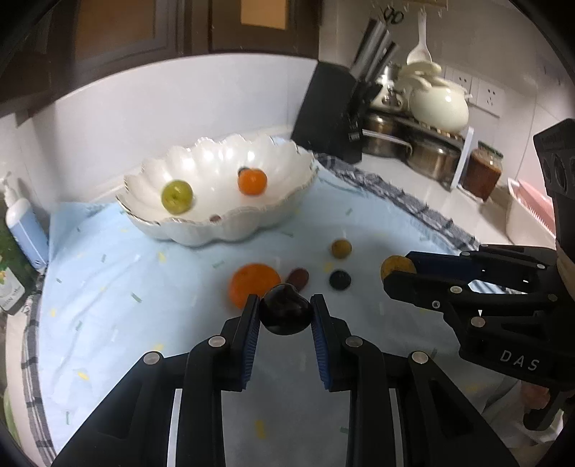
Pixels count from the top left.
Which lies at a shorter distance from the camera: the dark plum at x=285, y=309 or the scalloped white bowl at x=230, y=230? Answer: It looks like the dark plum is nearer.
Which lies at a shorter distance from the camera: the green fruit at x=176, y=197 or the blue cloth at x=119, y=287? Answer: It looks like the blue cloth is nearer.
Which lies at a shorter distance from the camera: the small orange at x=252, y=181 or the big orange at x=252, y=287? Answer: It looks like the big orange is nearer.
